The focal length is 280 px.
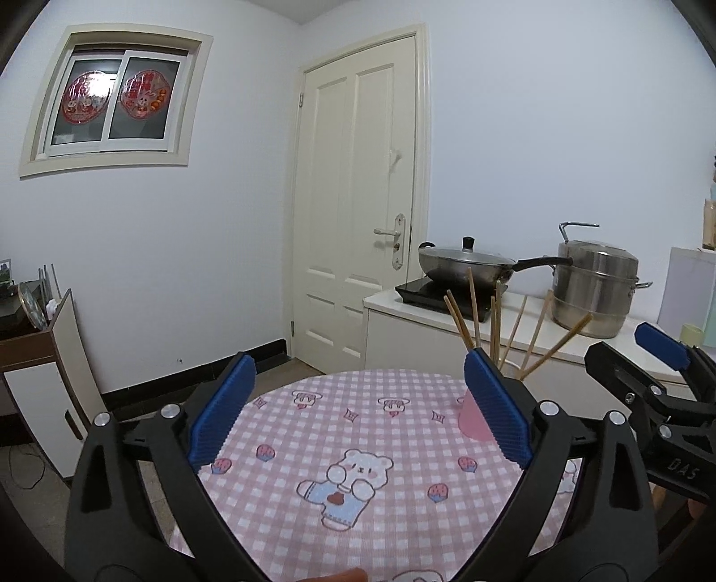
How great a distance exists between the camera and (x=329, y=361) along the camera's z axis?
1.66m

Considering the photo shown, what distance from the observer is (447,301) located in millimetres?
319

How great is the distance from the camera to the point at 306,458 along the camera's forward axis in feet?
0.99

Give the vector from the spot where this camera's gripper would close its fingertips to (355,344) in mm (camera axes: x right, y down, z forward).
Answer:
(-30, 341, 1370)

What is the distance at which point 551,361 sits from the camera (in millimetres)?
483

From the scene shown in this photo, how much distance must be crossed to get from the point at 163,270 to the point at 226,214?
0.48 metres

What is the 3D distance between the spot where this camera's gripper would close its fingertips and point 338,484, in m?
0.25

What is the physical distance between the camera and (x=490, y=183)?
955 mm

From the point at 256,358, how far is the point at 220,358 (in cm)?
26.4

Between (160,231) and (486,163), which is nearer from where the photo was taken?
(486,163)

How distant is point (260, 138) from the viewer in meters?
1.48

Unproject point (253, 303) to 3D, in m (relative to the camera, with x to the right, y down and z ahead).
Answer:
(-0.684, 0.173, 1.675)

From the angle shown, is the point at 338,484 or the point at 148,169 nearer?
the point at 338,484

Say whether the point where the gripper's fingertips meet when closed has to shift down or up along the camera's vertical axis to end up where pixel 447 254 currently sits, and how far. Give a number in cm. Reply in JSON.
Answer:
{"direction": "up", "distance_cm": 10.6}

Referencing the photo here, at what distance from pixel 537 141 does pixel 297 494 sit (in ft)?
3.95

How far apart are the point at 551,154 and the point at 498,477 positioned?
1.03 meters

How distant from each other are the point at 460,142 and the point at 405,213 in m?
0.40

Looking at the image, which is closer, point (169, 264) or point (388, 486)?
point (388, 486)

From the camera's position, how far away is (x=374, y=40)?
3.664 feet

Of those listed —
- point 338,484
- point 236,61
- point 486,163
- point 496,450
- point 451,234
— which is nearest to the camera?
point 338,484

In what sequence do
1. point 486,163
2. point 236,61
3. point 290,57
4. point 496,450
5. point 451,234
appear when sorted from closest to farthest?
point 496,450 < point 486,163 < point 451,234 < point 236,61 < point 290,57

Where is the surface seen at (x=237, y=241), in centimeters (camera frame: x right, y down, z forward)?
(-72.7, -20.5, 151.7)

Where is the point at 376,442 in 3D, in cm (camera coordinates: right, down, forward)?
(2.3, 23.6, 34.2)

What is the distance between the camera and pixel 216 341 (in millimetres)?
1492

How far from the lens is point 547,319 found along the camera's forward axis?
668 mm

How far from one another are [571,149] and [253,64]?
1.79 metres

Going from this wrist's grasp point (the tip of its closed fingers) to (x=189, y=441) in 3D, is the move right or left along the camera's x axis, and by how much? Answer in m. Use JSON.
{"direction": "left", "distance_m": 0.051}
